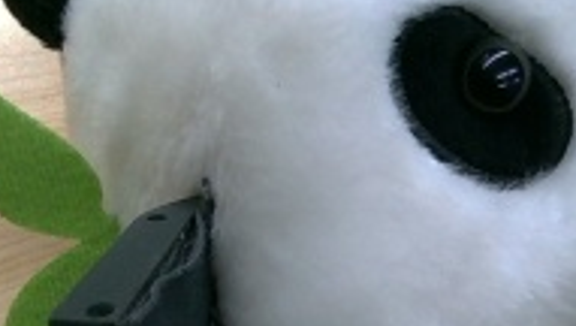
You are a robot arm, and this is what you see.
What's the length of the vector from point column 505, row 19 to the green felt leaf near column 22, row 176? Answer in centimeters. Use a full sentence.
The segment joining point column 505, row 19 and the green felt leaf near column 22, row 176 has a length of 9.2 cm.
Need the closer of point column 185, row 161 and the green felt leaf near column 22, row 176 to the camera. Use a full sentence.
Of point column 185, row 161 and the green felt leaf near column 22, row 176, the shallower in depth is point column 185, row 161.
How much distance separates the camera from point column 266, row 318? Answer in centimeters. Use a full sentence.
The distance between the lens and point column 266, row 318 is 8.4 cm.
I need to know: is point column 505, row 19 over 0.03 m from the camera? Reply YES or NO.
YES.
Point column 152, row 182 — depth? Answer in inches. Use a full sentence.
Point column 152, row 182 sits 4.0 in from the camera.
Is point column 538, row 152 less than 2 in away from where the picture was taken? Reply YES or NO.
NO.
